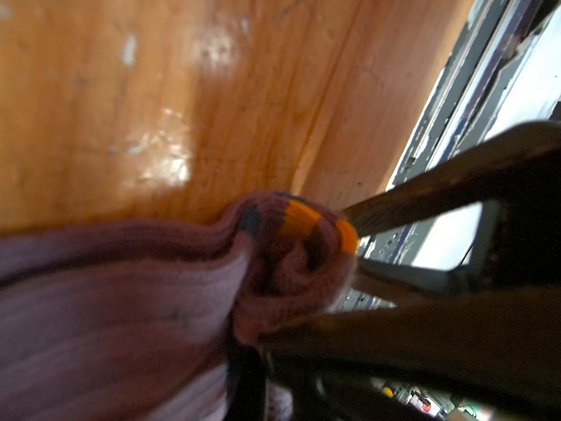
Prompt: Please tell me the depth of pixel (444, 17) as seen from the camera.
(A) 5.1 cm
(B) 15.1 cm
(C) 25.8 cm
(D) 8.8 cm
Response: D

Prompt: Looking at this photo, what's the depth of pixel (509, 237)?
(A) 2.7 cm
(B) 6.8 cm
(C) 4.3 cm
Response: B

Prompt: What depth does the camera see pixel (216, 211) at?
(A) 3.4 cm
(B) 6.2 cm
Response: B

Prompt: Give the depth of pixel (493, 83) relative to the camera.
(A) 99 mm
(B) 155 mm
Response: B

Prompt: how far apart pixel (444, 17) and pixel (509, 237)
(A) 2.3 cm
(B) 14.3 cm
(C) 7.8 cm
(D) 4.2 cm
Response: C

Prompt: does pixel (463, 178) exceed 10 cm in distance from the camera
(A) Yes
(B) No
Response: B

